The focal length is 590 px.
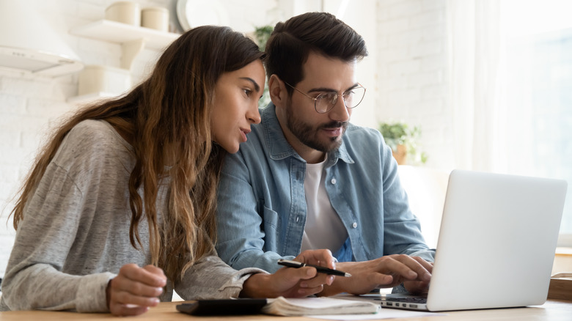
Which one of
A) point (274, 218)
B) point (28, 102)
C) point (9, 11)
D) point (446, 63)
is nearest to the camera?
point (274, 218)

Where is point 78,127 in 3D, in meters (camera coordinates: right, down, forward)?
(-0.40, -0.06, 1.14)

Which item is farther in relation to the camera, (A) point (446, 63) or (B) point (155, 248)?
(A) point (446, 63)

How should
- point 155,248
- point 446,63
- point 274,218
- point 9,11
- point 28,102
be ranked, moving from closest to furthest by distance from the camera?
point 155,248, point 274,218, point 9,11, point 28,102, point 446,63

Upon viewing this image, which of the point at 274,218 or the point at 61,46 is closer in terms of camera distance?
the point at 274,218

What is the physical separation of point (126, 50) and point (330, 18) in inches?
76.2

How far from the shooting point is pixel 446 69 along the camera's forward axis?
3.78 meters

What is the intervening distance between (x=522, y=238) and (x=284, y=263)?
434mm

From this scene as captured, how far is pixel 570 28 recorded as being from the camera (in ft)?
10.6

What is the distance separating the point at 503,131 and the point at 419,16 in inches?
41.7

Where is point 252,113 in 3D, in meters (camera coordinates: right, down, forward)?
(-0.08, -0.11, 1.40)

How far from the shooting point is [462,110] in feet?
11.5

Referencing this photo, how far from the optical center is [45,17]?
306cm

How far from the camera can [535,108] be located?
3.32 metres

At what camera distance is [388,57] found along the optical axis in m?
4.13

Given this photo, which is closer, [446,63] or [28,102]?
[28,102]

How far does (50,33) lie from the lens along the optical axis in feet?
8.75

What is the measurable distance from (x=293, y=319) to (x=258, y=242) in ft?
1.80

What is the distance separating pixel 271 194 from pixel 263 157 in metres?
0.11

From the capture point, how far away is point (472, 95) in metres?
3.50

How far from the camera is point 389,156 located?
5.71 feet

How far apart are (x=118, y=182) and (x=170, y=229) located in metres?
0.19

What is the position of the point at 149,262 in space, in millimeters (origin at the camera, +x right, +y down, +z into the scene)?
(-295, 222, 1277)
